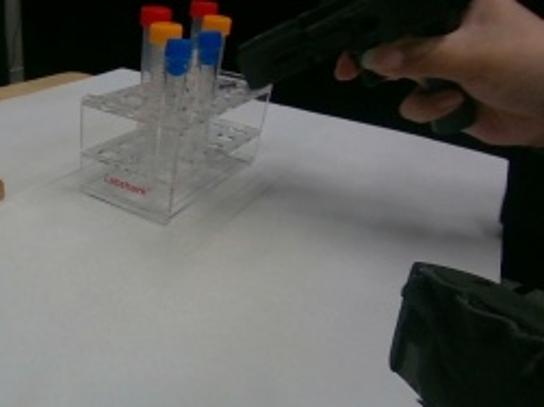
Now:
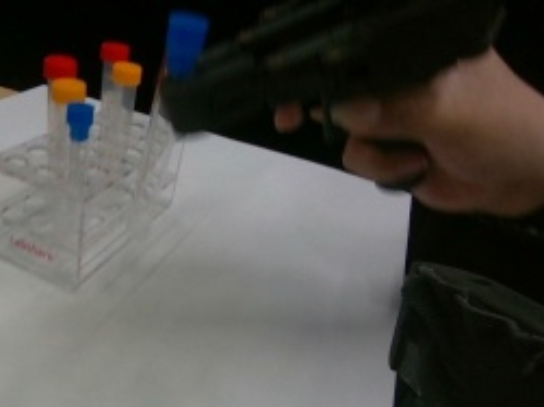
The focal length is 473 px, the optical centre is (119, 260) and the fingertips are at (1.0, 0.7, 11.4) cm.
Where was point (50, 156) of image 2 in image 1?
[145, 100]
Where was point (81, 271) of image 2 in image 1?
[172, 208]
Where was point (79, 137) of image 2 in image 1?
[176, 71]
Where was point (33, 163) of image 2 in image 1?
[130, 105]
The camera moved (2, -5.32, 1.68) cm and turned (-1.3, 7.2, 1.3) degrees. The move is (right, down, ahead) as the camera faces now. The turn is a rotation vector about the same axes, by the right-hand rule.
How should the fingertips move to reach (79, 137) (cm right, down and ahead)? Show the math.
Same point in image 1: (176, 71)
Lens distortion: small
Without the rotation = (176, 71) rotated by (1.3, -7.2, -1.3) degrees = (112, 59)
Parallax in y = 59 − 137 = -78 px
Pixels from centre = 59 − 260 = -201 px
Depth = (focal length × move down − pixels from centre × move ahead) ÷ parallax = (473 × (-5.32) − (-201) × 1.68) ÷ (-78) = (-2516.36 − (-337.68)) ÷ (-78) = -2178.68 ÷ (-78) = 27.9 cm
Right of the camera = (x − centre x) × depth ÷ focal length = (79 − 119) × 27.9 ÷ 473 = -2.4 cm
Down from the camera = (y − centre y) × depth ÷ focal length = (137 − 260) × 27.9 ÷ 473 = -7.3 cm
From the fingertips = (right, down, depth) − fingertips = (-2.4, -7.3, 27.9) − (1.0, 0.7, 11.4) = (-3.4, -8.0, 16.5) cm
Between the fingers? no
